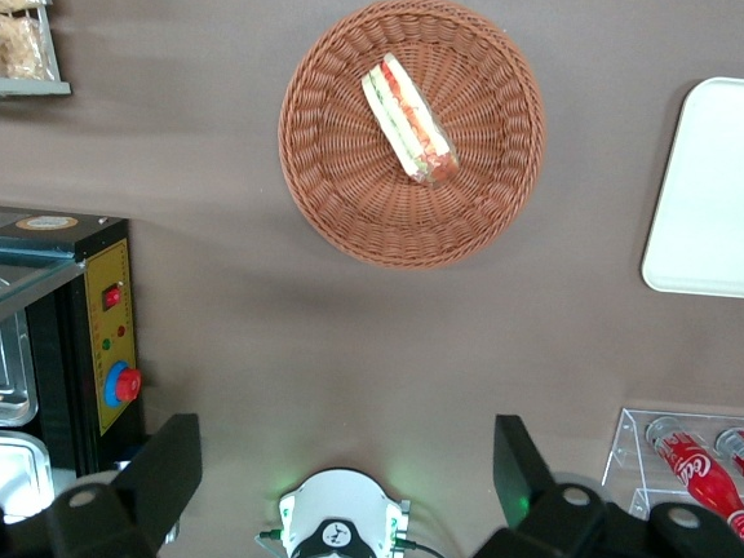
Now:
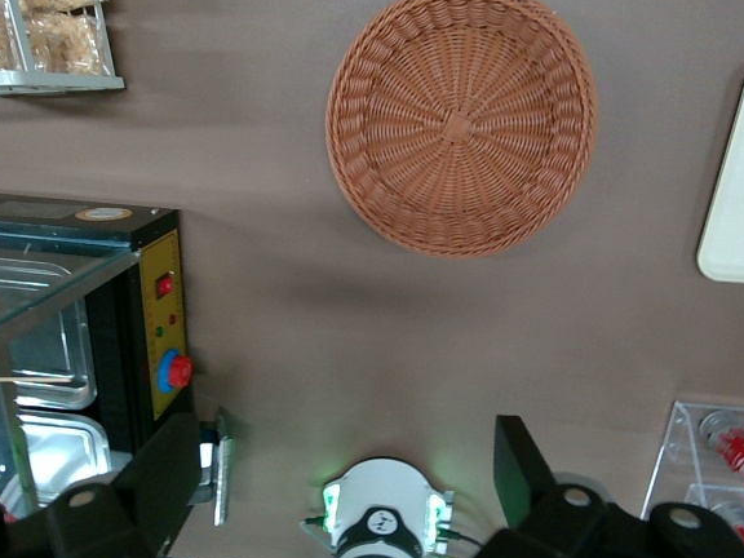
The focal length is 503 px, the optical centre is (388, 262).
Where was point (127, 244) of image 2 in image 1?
[70, 255]
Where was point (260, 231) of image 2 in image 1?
[213, 241]
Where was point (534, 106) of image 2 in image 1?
[485, 121]
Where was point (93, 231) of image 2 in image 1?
[34, 241]
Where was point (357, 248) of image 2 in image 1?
[311, 259]
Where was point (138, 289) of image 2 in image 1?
[83, 301]
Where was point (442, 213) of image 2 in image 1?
[396, 225]
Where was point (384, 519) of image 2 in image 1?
[338, 531]
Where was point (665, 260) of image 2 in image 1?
[612, 271]
